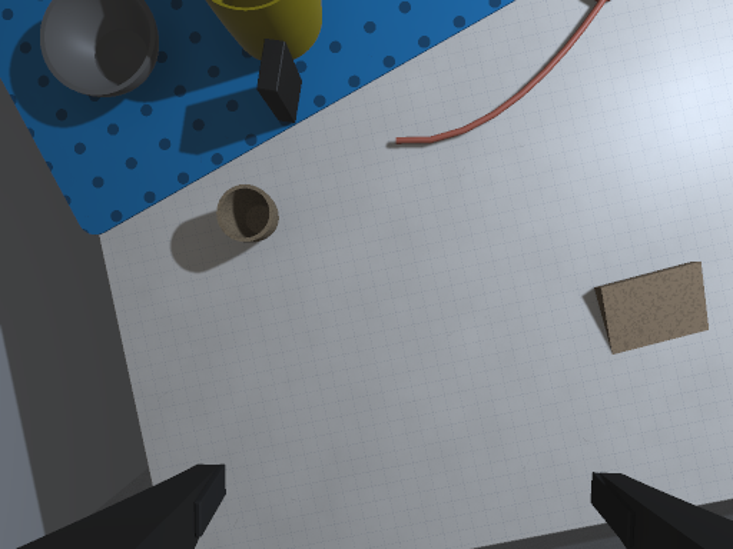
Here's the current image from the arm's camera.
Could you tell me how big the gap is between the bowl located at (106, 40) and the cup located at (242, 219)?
12.7 cm
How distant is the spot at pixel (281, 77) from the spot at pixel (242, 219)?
13.3 cm
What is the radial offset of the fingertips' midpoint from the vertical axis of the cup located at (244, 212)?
16.8 cm
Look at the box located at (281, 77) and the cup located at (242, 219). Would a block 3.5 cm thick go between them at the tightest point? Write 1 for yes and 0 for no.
1
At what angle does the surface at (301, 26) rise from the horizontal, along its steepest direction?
87 deg
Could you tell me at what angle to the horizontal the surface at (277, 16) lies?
89 deg
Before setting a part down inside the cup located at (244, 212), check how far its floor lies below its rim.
4.7 cm
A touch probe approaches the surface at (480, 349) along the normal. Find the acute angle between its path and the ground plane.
90 deg
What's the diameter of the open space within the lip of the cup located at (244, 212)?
4.2 cm
